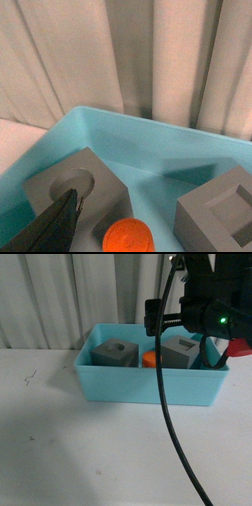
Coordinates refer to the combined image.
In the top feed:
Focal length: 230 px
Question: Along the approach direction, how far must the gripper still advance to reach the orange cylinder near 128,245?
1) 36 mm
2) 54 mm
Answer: 2) 54 mm

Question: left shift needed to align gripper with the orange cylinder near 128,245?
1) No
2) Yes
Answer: 2) Yes

